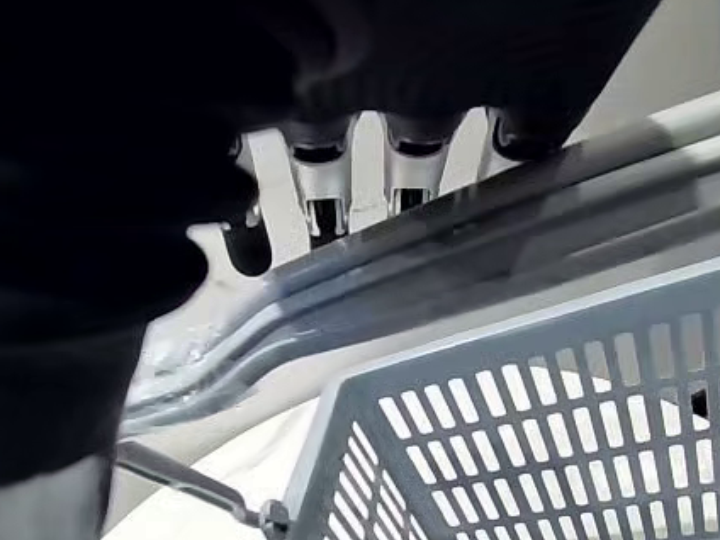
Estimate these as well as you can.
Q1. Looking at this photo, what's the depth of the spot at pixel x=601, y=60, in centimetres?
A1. Looks like 7.8 cm.

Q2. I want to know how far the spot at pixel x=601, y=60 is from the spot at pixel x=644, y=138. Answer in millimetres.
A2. 15 mm

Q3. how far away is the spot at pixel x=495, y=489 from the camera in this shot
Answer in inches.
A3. Approximately 12.7 in.

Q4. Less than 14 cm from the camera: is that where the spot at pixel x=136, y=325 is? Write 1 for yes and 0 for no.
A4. 1

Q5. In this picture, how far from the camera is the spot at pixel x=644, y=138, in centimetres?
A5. Estimated at 8.4 cm.

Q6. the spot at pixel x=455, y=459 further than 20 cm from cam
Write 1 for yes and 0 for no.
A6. 1

